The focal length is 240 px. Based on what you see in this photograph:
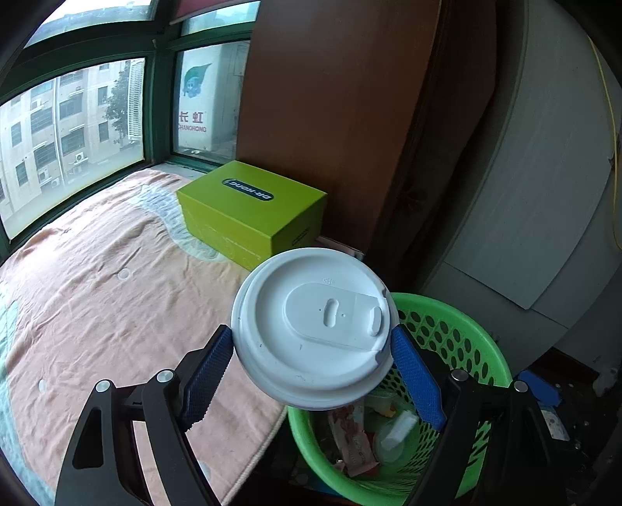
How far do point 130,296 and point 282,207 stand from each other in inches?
10.06

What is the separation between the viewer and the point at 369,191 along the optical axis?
35.8 centimetres

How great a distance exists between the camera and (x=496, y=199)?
1.413 feet

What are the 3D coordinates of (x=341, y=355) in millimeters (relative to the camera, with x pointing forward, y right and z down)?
(105, 15, 42)

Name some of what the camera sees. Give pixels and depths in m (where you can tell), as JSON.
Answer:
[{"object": "window", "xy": [70, 132]}, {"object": "lidded cup", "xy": [311, 331], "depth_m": 0.108}, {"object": "box", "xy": [253, 212], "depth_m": 0.304}, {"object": "bed", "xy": [97, 292]}]

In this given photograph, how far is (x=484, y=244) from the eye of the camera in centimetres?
50.2

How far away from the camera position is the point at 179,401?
0.062 meters

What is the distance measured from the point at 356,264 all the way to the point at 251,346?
0.232 ft

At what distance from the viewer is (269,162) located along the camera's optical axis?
400 mm

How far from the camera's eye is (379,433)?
0.331 meters

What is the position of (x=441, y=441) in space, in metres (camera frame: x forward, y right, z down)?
(0.045, 0.036, 0.048)

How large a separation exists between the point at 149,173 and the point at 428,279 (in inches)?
35.20

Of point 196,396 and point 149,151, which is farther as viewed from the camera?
point 149,151

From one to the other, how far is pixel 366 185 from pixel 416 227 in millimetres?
402

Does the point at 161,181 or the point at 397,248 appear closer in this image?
the point at 161,181

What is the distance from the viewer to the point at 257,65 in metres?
0.296

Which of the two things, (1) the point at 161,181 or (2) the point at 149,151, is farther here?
(2) the point at 149,151

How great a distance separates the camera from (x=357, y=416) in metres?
0.312
